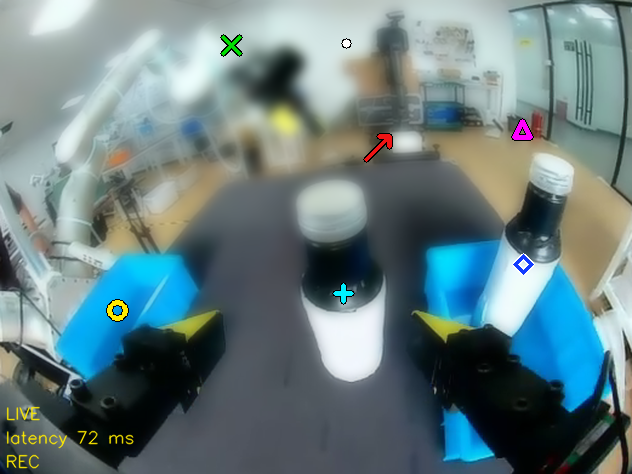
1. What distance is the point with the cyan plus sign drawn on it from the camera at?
0.16 m.
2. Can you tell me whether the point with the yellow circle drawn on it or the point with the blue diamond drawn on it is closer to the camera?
The point with the blue diamond drawn on it.
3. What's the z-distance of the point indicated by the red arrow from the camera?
2.35 m.
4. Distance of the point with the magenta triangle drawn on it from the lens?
3.01 m.
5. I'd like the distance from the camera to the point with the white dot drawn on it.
3.24 m.
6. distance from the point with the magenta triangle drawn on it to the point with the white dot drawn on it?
3.31 m.
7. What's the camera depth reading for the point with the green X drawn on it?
0.36 m.
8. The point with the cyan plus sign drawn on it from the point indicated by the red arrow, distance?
2.53 m.
